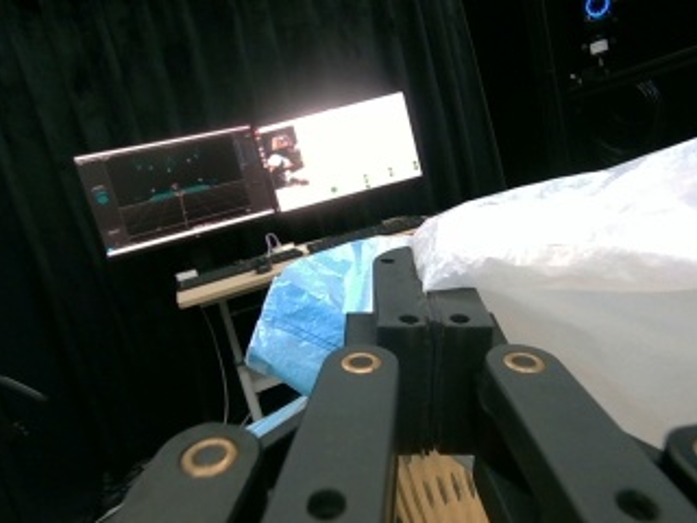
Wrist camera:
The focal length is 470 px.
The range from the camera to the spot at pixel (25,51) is 5.6 feet.
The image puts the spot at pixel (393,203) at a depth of 6.9 feet.
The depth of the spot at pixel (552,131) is 4.5 feet.
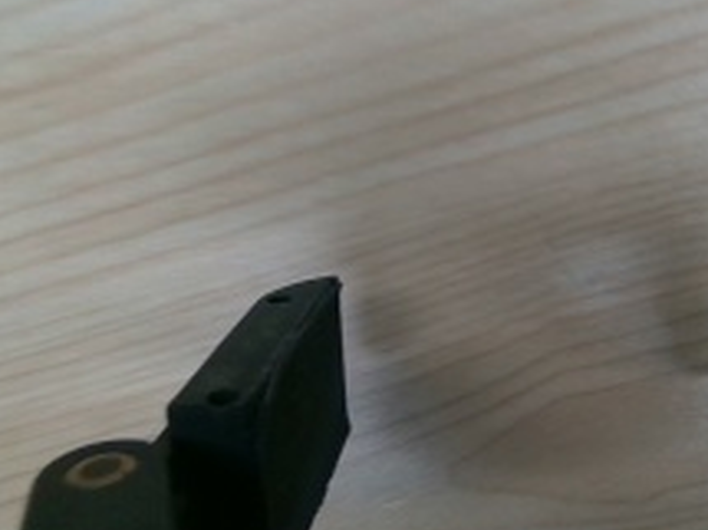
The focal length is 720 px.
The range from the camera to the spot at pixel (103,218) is 0.4 feet.
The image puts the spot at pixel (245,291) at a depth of 0.4 feet.
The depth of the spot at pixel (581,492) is 0.4 feet.
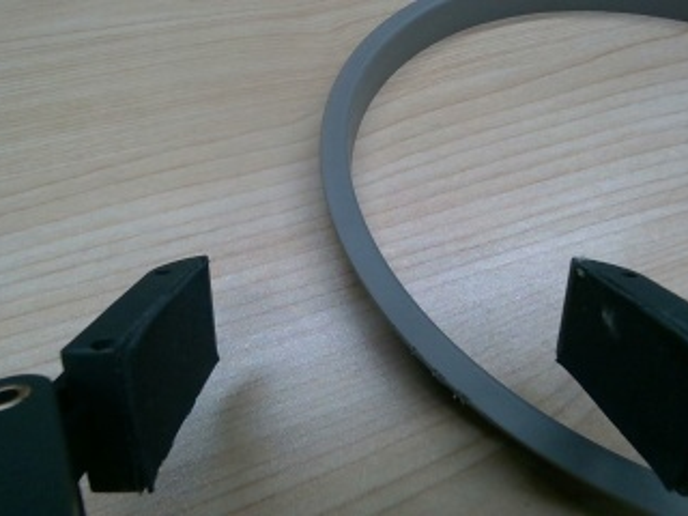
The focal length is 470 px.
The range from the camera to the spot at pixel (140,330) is 0.2 feet.
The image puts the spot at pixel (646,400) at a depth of 0.2 feet.
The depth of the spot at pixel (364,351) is 0.4 feet.
